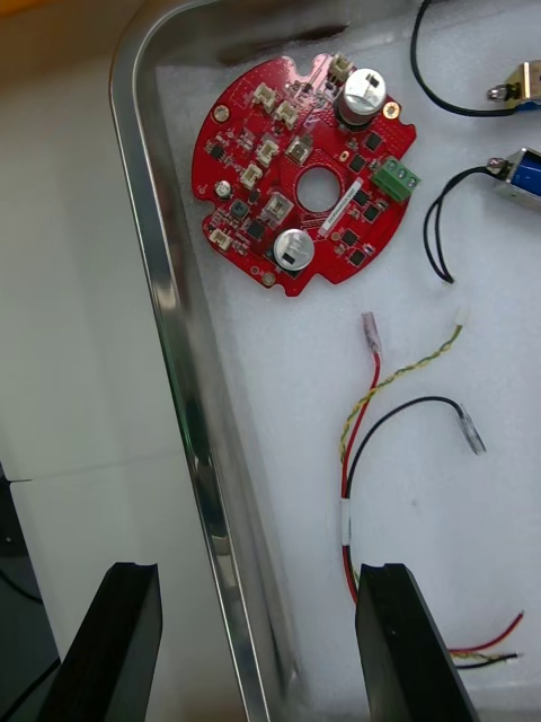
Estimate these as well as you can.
Tell me the distance between the camera and the red circuit board at [302, 193]. I need it in centimeters. Reply in plain English. The range from the camera to the red circuit board at [302, 193] is 18.8 cm.
Distance from camera to point [163, 47]: does it exceed 30 cm? No
Range to point [486, 371]? I need it in centimeters. Reply in plain English. The estimated depth of point [486, 371] from the camera is 19.3 cm.
Does point [80, 380] appear closer to the camera than point [380, 249] in this picture? No
